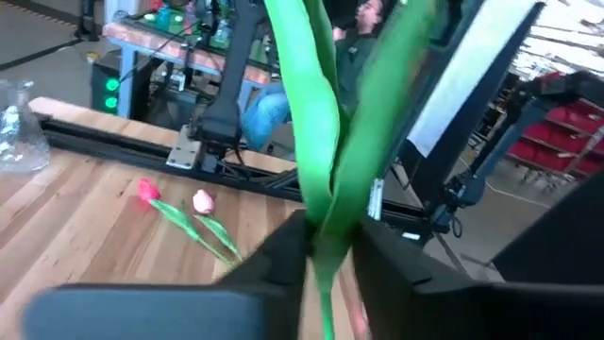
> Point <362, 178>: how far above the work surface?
approx. 0.357 meters
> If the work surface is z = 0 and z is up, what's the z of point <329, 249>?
approx. 0.328 meters
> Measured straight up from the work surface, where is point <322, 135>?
approx. 0.363 meters
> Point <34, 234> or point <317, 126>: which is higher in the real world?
point <317, 126>
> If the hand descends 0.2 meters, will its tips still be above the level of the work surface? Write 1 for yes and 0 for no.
1
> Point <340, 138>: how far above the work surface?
approx. 0.364 meters
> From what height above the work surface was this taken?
approx. 0.396 meters
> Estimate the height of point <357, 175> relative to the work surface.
approx. 0.357 meters
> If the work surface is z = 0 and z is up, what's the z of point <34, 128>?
approx. 0.076 meters
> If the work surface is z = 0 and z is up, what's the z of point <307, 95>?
approx. 0.371 meters
